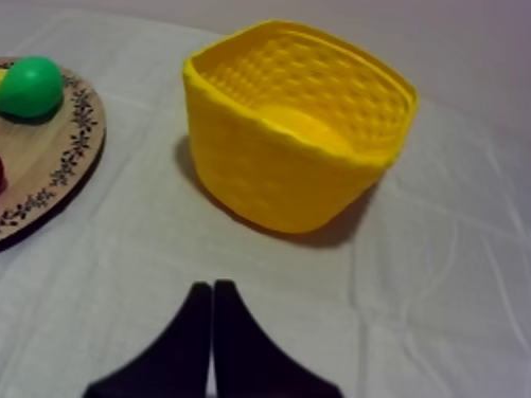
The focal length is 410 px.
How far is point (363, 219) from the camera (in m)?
0.375
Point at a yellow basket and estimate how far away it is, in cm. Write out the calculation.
Position in the image: (285, 169)
Opposite edges: (183, 75), (381, 173)
Size in pixels = √((381 − 183)² + (173 − 75)²) = 221 px
Physical size ≈ 16.0 cm
Distance from the camera = focal length × physical size / size in pixels = 410 × 16.0 / 221 = 29.7 cm
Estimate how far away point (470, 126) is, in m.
0.562
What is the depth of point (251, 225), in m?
0.344
